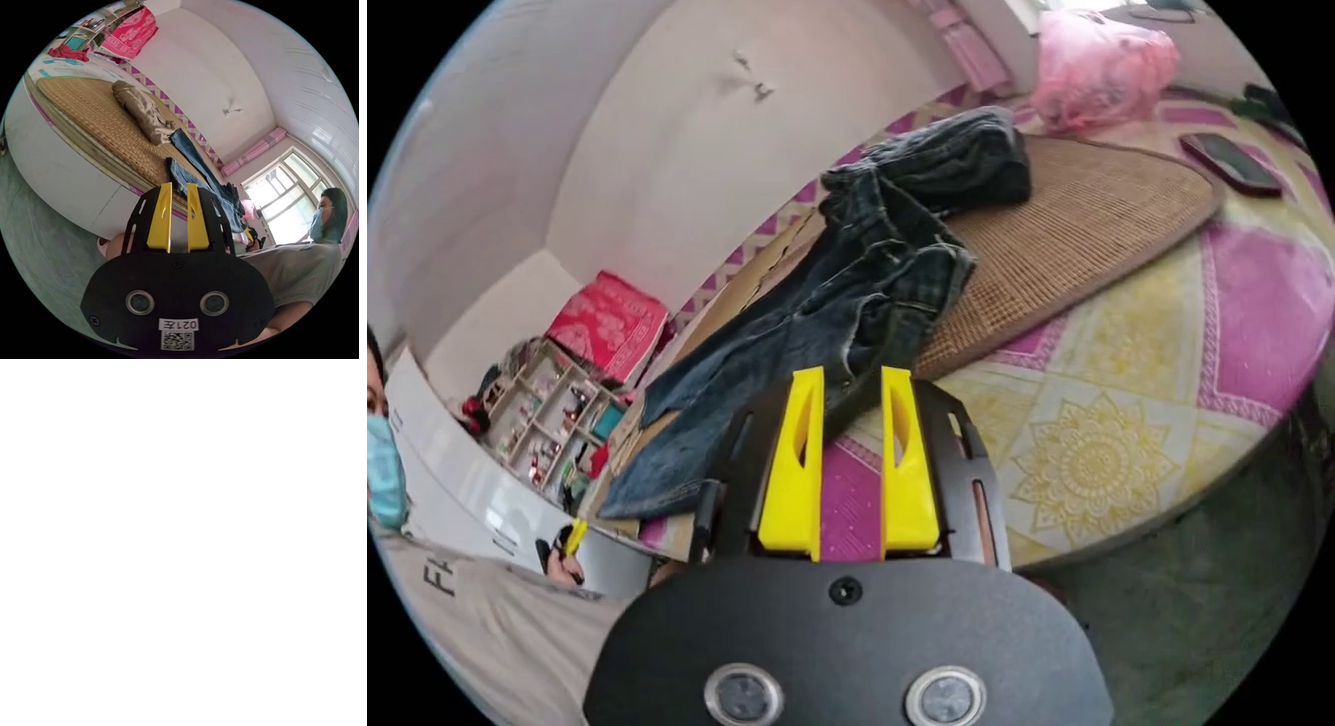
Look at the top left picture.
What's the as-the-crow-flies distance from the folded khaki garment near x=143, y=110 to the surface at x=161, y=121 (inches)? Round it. 8 inches
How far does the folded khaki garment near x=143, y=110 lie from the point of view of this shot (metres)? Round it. 0.37 metres
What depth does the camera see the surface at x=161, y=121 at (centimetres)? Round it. 56 centimetres
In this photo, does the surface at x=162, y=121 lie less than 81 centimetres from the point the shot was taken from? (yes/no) yes
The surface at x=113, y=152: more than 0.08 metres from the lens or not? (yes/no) yes
